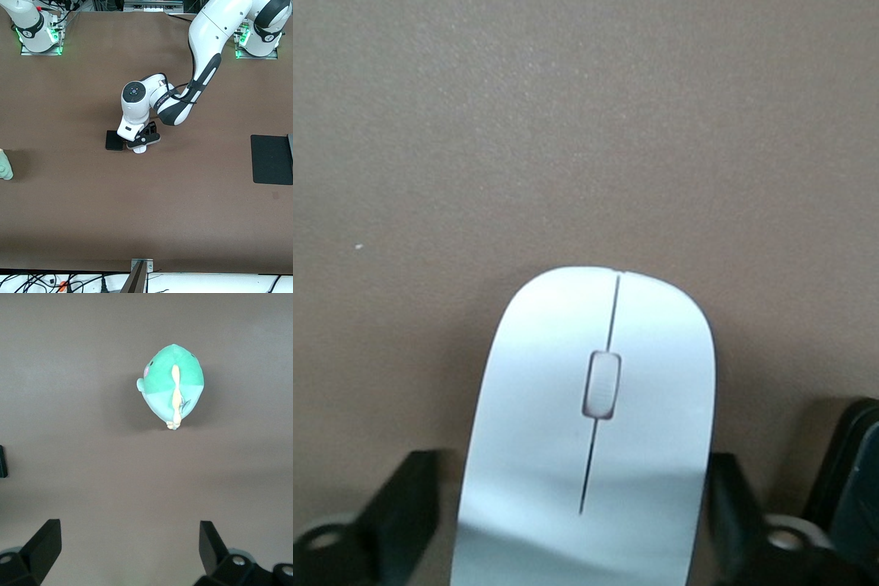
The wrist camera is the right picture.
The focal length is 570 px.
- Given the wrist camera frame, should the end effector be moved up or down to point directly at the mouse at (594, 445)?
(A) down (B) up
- B
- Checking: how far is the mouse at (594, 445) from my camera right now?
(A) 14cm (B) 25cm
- A
